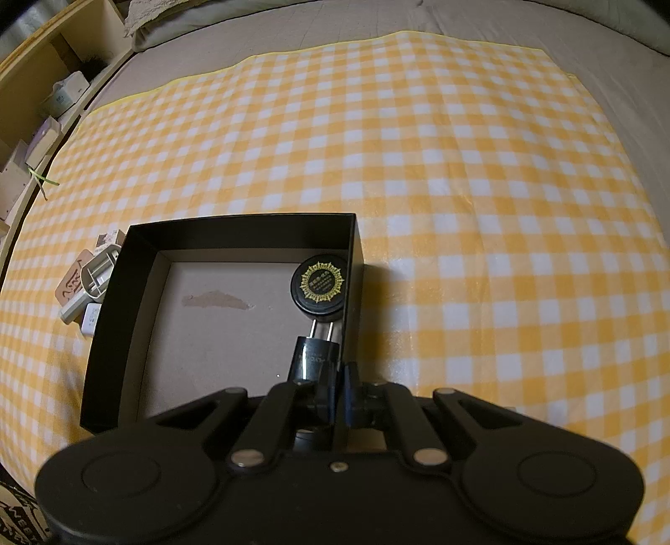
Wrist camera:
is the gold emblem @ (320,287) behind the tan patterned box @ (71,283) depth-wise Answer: Nope
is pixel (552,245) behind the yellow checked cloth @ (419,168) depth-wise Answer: Nope
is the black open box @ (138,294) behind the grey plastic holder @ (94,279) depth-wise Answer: Nope
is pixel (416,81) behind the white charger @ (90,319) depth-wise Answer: Yep
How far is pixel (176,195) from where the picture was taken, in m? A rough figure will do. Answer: Around 0.34 m.
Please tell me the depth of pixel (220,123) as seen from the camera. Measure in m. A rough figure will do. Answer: I'd say 0.37 m.
